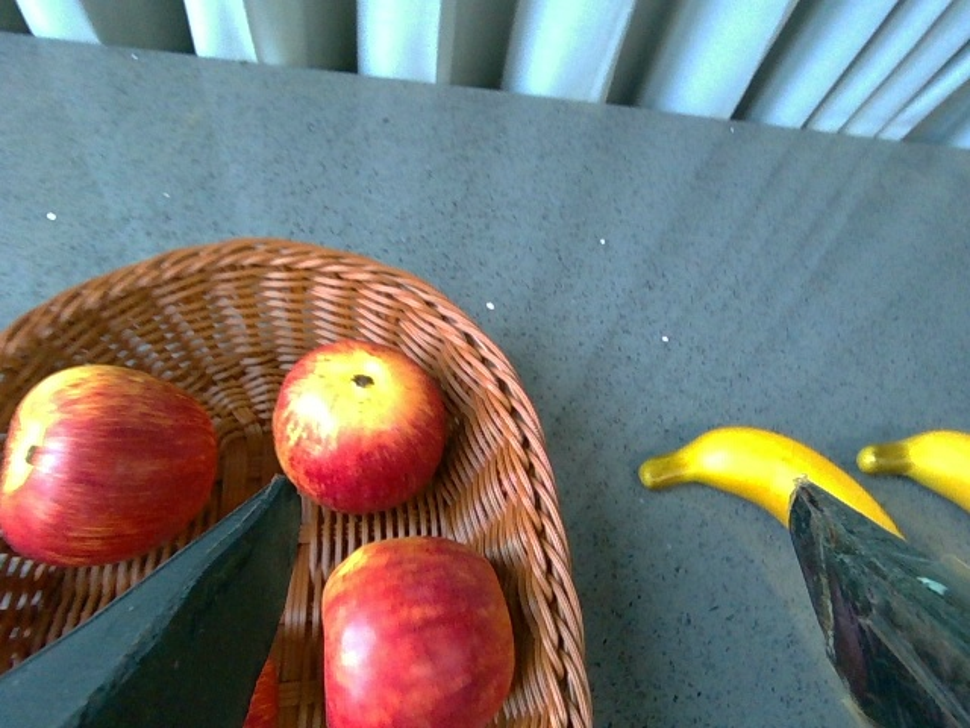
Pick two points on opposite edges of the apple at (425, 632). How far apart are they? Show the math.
True span ≈ 6.1 cm
Edge pixels: (323, 632), (511, 632)
Span in pixels = 511 - 323 = 188 px
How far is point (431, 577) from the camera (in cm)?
19.2
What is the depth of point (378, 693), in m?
0.18
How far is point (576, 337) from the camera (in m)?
0.38
